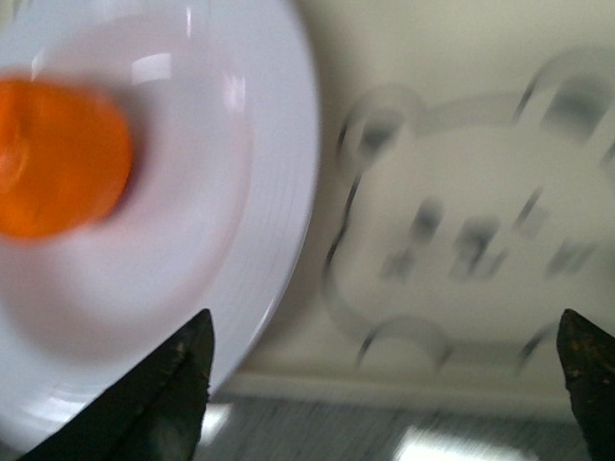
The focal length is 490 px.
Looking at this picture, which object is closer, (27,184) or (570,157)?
(570,157)

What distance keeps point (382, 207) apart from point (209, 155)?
84 millimetres

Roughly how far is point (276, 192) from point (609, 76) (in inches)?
5.17

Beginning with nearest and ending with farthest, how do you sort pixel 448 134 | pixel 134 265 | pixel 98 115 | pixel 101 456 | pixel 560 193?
pixel 101 456
pixel 560 193
pixel 448 134
pixel 98 115
pixel 134 265

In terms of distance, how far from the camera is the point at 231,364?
0.582 ft

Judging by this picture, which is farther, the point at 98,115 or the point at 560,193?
the point at 98,115

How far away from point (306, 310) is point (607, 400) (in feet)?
0.430

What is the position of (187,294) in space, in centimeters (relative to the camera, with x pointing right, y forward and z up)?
(-5.2, 21.5, -2.8)

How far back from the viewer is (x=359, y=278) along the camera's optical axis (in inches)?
7.83

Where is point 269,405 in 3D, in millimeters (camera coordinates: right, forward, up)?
(-15, 198, -70)

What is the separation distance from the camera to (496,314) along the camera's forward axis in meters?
0.175

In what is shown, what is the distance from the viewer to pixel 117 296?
23.5cm

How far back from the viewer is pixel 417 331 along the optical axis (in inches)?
7.27

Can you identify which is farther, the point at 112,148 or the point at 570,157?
the point at 112,148

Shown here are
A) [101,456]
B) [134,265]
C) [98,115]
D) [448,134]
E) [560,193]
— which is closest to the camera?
[101,456]

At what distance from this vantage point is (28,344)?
0.240 m

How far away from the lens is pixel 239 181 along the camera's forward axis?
20.9 cm

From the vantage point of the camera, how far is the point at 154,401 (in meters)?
0.077

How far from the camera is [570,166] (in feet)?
0.564

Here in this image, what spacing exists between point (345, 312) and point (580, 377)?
112 millimetres

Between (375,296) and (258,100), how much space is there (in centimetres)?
9.3

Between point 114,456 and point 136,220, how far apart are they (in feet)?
0.617

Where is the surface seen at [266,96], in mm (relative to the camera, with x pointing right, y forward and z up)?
(-17, 198, 55)
